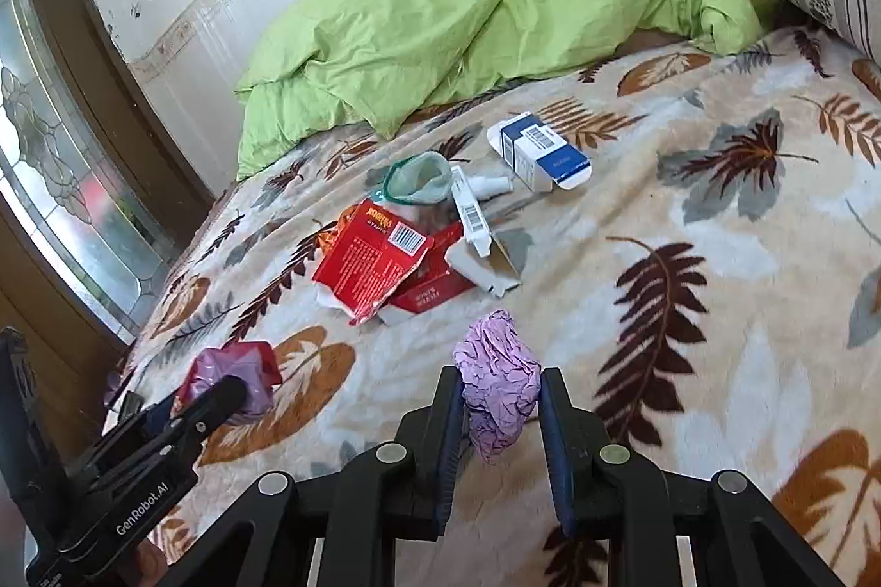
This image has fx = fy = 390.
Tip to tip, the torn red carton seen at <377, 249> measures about 8.6cm.
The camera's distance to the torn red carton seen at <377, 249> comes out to 29.5cm.
